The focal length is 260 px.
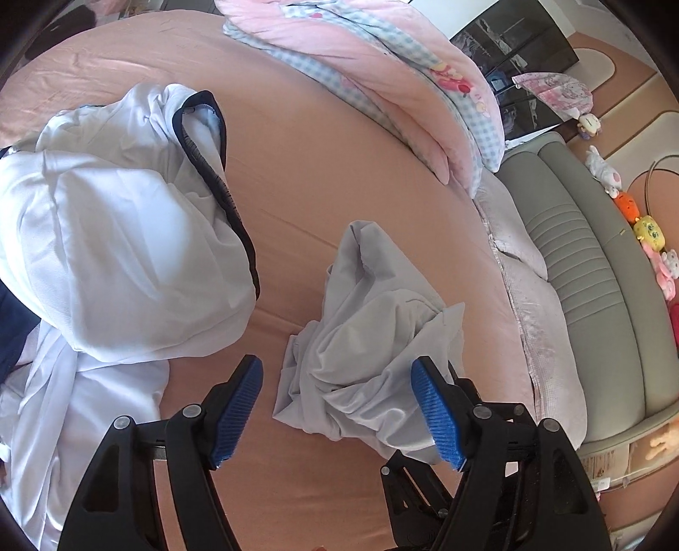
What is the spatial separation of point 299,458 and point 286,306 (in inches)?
5.07

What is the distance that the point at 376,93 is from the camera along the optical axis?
51.2 cm

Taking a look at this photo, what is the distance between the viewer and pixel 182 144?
0.422 ft

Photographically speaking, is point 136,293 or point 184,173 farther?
point 184,173

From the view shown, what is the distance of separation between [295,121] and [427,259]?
32.6cm

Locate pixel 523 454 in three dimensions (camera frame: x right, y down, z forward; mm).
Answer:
(62, 55, 56)

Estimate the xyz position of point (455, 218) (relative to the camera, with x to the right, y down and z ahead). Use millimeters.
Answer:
(299, -178, 586)

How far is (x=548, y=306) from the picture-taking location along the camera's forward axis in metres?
0.66

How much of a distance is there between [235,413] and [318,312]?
16.2cm

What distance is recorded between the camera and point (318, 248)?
27.7 cm

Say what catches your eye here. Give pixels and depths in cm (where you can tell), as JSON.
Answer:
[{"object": "grey padded bench", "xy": [594, 276]}, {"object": "pink bed sheet", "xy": [323, 170], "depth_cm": 35.1}, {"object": "pale grey garment", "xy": [374, 322], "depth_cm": 13.2}]

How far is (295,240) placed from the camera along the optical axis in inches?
10.36

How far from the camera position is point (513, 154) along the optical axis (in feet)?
3.63

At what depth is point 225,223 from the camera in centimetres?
14.6

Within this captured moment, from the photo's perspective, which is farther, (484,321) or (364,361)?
(484,321)

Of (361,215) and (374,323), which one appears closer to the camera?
(374,323)

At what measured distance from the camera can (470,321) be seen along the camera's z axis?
0.41 metres

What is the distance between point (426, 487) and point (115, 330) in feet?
0.64
